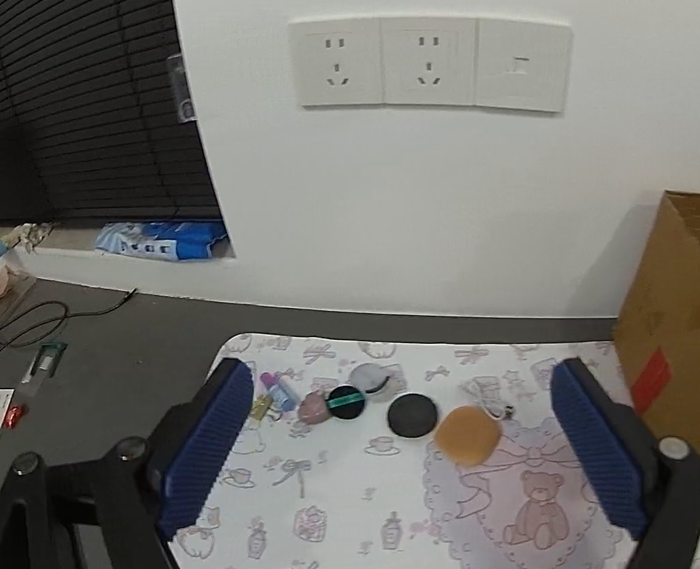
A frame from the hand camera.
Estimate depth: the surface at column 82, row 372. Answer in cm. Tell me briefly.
That's 53.8 centimeters.
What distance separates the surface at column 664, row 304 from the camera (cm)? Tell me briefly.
33.7 centimeters, roughly.
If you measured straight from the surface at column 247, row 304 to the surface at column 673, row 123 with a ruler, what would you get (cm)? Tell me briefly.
Around 60.3 centimeters, point to point.
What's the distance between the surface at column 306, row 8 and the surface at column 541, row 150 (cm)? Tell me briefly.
About 26.7 centimeters apart.
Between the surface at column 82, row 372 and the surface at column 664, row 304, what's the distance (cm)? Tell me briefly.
Best guess: 77.0 centimeters.
